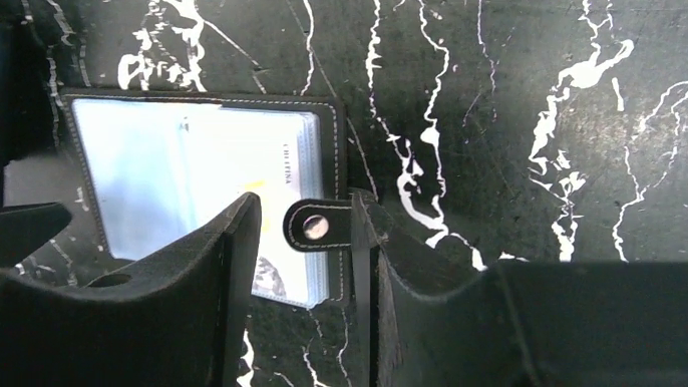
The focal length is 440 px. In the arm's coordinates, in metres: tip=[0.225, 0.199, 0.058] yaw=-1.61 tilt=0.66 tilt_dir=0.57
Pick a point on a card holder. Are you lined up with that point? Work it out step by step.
Card holder: at (169, 145)
Where the gripper would land, going straight down: (345, 162)
Gap right in the picture ~ -0.092 m
Gap up in the picture ~ -0.005 m (measured parallel to the ground, though from here the point appears above the landing spot)
Picture right, in the arm's axes = (cos(yaw), sin(yaw)) = (cos(-1.61), sin(-1.61)) = (-0.039, -0.999)
Picture up, in the arm's axes = (-sin(yaw), cos(yaw)) = (0.999, -0.039)
Move = gap right * picture right + gap up * picture up = -0.092 * (-0.039, -0.999) + (-0.005) * (0.999, -0.039) = (-0.001, 0.092) m
New position = tip + move = (0.225, 0.199) + (-0.001, 0.092) = (0.224, 0.291) m
Distance to move = sqrt((-0.001)**2 + 0.092**2) = 0.092 m
Lined up (within 0.02 m)? 0.092 >= 0.02, so no
